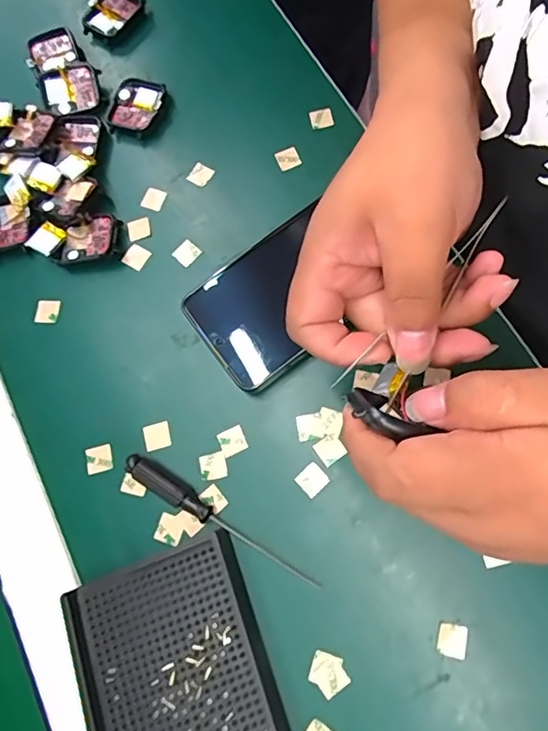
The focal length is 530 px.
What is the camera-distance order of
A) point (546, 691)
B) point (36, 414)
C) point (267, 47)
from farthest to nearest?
point (267, 47) → point (36, 414) → point (546, 691)

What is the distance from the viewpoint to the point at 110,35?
41.4cm

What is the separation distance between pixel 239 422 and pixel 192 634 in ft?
0.378

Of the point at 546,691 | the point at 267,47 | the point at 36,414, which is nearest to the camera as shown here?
the point at 546,691

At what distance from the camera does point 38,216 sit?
378 mm

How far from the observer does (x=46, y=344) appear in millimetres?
369

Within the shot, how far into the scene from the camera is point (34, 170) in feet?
1.248

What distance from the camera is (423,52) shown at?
23.0 centimetres

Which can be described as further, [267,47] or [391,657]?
[267,47]

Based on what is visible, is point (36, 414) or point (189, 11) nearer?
point (36, 414)

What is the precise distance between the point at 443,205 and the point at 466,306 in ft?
0.167

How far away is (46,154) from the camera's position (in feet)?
1.258

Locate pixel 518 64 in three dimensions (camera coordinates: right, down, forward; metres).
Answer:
(0.109, -0.135, 0.215)

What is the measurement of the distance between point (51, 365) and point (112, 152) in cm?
16.0

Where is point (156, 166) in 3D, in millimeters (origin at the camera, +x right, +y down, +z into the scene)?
(-84, -146, 383)

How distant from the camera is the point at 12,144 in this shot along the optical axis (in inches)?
15.20

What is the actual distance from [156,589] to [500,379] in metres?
0.224

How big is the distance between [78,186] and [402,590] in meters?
0.333

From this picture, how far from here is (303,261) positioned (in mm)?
233

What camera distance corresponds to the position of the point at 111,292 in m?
0.367

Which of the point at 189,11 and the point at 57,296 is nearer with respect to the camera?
the point at 57,296

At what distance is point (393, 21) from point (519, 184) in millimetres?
109

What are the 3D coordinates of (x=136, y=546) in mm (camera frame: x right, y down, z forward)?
(-78, 104, 329)
